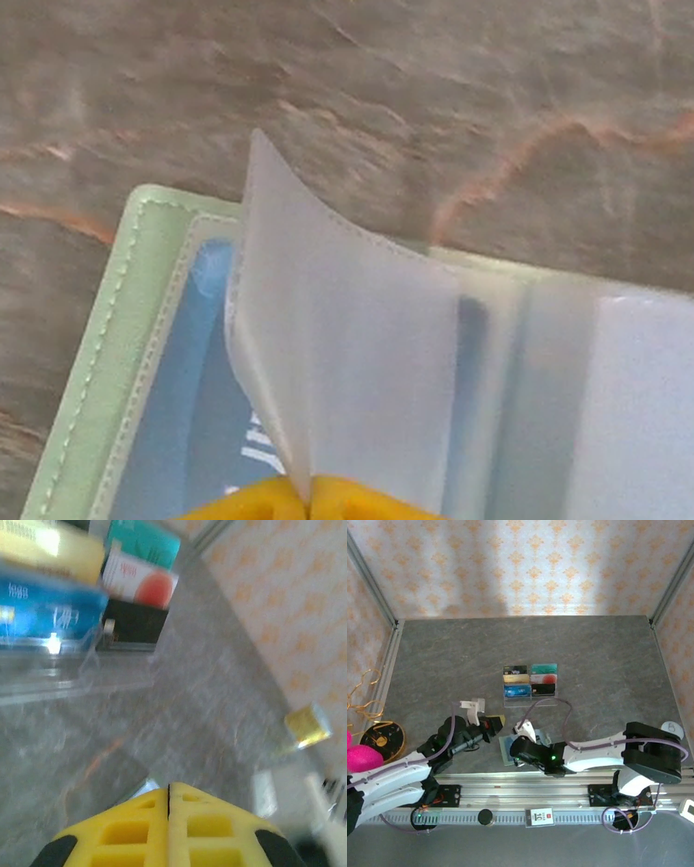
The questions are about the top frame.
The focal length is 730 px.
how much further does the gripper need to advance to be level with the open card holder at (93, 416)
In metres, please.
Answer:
0.041 m
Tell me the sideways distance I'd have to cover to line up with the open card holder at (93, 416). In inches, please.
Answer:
left by 1.7 in
